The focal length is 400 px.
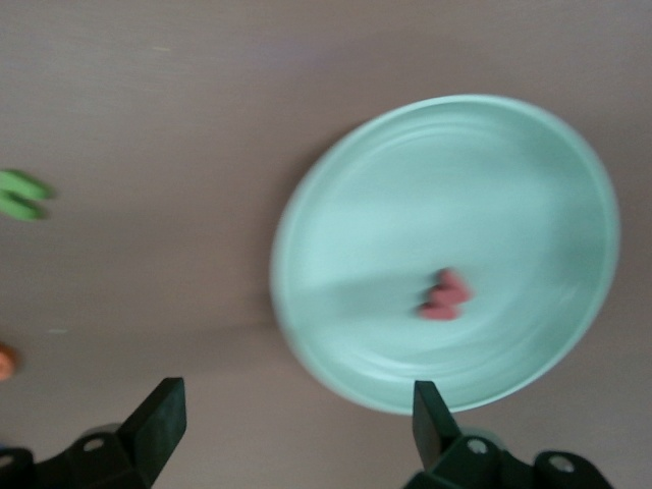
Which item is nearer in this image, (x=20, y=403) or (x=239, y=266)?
(x=239, y=266)

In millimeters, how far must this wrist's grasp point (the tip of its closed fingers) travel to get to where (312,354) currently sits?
85

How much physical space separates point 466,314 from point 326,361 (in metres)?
0.098

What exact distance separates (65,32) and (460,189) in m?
0.230

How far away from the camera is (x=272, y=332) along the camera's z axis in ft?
0.875

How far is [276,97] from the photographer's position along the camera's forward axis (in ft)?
0.713

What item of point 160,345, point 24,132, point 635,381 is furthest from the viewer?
point 635,381

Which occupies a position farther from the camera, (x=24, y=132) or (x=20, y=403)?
(x=20, y=403)

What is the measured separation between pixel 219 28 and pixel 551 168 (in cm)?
19.8

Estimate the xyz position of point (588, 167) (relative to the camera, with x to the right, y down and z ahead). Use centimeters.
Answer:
(14.3, -4.3, 21.5)

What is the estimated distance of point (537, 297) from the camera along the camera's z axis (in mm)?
257

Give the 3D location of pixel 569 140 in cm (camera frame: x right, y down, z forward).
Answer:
(12.9, -5.7, 20.8)

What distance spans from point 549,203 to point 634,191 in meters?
0.060

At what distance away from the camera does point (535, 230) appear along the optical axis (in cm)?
24.3

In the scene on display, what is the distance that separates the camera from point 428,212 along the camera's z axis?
23.7 centimetres

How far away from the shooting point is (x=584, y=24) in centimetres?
21.2

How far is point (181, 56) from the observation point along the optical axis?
209 mm

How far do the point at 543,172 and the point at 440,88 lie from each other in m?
0.077

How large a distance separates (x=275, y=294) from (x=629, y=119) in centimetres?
23.8

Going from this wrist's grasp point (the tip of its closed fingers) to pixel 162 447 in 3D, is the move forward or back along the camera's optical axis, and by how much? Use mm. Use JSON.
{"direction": "back", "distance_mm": 35}

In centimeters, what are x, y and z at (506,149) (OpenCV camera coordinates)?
(10.1, -5.5, 22.2)

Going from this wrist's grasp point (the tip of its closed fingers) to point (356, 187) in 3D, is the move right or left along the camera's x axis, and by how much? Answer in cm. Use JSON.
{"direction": "right", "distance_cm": 2.7}

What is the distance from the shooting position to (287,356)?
273mm

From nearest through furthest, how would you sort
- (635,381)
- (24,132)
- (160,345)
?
(24,132), (160,345), (635,381)

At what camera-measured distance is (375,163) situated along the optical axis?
0.222 metres

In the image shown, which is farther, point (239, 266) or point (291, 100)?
point (239, 266)

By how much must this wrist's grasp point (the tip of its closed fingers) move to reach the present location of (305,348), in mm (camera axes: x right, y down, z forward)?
(-4, 4, 80)
